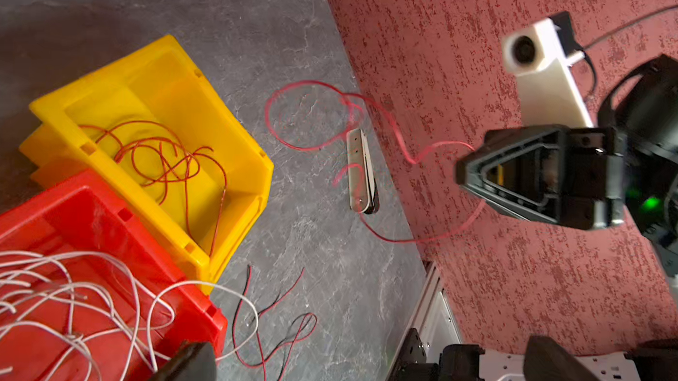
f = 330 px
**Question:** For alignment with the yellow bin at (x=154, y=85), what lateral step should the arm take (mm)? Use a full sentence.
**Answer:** Centering the tool tip on the yellow bin at (x=154, y=85) calls for a sideways translation of 198 mm to the left.

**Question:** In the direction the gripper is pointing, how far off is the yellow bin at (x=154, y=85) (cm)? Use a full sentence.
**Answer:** The gripper's remaining advance to be level with the yellow bin at (x=154, y=85) is 23.9 cm.

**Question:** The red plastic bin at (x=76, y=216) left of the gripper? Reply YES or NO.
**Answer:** YES

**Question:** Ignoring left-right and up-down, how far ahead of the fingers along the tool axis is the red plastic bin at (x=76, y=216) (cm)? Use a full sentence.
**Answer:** The along-axis distance from the fingertips to the red plastic bin at (x=76, y=216) works out to 12.0 cm.

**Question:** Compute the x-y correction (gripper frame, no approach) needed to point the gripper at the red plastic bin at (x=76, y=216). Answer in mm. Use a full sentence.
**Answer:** The in-plane displacement from the gripper axis to the red plastic bin at (x=76, y=216) amounts to 197 mm to the left and 38 mm down.

